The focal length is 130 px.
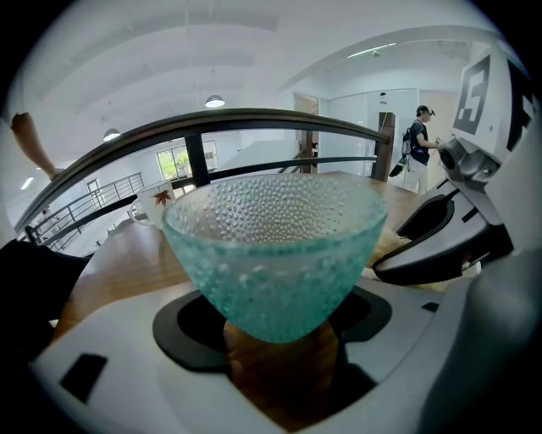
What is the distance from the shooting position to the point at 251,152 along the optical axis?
187.1cm

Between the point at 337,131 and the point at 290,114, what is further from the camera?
the point at 337,131

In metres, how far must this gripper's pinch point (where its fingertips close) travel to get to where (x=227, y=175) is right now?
0.48

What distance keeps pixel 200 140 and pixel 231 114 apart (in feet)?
0.48

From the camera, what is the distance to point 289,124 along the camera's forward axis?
19.87 inches

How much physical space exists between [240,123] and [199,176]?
10.04 inches

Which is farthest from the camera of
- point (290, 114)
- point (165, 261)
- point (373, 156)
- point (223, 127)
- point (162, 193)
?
point (373, 156)

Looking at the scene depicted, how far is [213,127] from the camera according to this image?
0.39 meters

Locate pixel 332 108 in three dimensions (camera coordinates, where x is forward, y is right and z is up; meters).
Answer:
(3.144, 1.867, 3.309)

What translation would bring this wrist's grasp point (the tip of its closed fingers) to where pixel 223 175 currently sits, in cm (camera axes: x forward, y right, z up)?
(37.8, -20.5, 20.8)

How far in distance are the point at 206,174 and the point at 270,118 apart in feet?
1.12

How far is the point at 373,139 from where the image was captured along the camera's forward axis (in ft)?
2.78

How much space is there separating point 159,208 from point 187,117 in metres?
0.35

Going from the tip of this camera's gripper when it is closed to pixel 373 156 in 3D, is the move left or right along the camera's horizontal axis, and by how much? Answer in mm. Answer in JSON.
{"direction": "right", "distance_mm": 958}

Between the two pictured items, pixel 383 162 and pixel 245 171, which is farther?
pixel 383 162

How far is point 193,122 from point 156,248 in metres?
0.42

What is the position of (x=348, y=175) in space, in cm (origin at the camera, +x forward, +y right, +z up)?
(55.4, 36.4, 18.5)

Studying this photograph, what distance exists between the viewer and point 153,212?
206 millimetres

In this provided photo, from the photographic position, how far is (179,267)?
148 millimetres

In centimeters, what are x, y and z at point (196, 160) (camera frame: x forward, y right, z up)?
(40.8, -27.7, 19.5)

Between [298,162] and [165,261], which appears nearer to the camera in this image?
[165,261]

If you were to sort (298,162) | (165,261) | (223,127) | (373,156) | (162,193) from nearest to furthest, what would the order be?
(165,261), (162,193), (223,127), (298,162), (373,156)

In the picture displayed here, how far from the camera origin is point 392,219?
0.21 meters

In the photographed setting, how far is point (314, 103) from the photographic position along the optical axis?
119.68 inches

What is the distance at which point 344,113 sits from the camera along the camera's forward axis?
290.2 cm

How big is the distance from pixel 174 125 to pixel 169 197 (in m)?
0.30
